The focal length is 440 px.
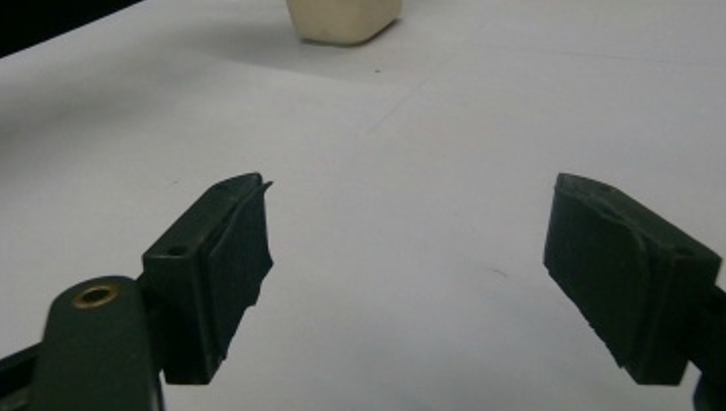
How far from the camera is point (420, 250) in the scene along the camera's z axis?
7.23 inches

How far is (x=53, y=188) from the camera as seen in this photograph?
0.886ft

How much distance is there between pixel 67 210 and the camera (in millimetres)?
250

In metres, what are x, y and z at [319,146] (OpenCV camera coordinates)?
(-0.025, -0.035, 0.256)

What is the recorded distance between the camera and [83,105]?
1.185 ft

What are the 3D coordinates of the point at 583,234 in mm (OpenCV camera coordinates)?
(45, 6, 88)

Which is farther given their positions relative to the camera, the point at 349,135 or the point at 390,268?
the point at 349,135

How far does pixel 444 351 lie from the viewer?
0.15m

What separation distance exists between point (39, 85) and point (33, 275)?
0.943 feet

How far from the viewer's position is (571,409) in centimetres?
12.8

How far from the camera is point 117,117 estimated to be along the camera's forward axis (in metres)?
0.33

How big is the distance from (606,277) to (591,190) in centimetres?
1.9

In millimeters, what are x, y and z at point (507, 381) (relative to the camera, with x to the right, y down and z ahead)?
(45, 55, 138)

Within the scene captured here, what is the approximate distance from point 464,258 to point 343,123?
12.9cm

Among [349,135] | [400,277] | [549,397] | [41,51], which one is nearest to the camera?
[549,397]

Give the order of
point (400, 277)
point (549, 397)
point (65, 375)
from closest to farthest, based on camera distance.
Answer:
point (65, 375)
point (549, 397)
point (400, 277)

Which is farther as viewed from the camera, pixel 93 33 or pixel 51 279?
pixel 93 33

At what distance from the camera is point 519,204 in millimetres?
193

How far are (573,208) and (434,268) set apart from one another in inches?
3.52

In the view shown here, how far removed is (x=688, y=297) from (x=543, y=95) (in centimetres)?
21.1

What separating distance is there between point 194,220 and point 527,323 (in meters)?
0.12

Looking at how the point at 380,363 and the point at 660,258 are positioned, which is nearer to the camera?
the point at 660,258

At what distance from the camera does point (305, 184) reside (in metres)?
0.23
